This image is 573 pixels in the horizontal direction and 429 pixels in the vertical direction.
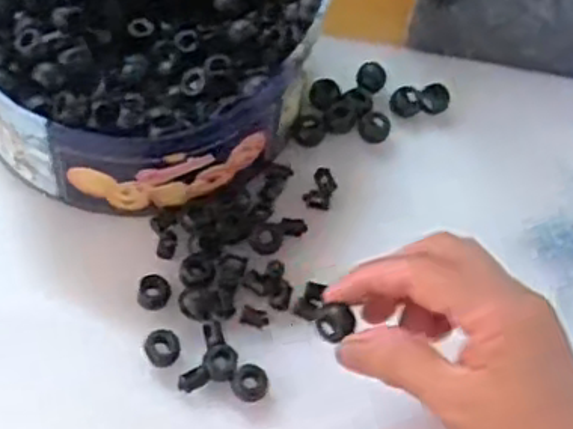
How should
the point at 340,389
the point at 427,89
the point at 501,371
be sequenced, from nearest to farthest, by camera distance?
the point at 501,371 → the point at 340,389 → the point at 427,89

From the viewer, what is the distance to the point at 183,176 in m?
0.43

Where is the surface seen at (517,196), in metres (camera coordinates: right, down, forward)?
(0.124, -0.009, 0.492)

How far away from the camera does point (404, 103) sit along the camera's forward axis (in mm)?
500

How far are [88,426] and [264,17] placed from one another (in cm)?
23.9

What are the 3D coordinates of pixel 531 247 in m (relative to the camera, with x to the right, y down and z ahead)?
(0.126, 0.018, 0.475)

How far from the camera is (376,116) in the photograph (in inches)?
19.43

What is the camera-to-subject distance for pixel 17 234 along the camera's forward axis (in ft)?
1.41

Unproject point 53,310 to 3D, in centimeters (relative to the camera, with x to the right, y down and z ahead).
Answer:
(-11.4, 4.7, 41.4)

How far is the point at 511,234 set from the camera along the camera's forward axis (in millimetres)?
479

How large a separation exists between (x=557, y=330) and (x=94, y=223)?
8.83 inches

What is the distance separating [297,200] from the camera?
464 millimetres

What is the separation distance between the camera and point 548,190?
1.622 ft

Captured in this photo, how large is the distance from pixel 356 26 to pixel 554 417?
450mm

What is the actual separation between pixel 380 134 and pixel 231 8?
10.9 cm

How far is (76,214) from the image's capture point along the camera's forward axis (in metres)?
0.44

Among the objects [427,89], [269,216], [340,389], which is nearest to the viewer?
[340,389]

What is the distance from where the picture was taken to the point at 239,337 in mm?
420

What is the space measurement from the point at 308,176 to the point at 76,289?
0.453ft

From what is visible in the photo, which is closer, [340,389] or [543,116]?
[340,389]

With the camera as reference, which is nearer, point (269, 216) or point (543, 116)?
point (269, 216)

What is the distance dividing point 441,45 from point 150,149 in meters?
0.21

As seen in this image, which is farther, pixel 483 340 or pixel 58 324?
pixel 58 324
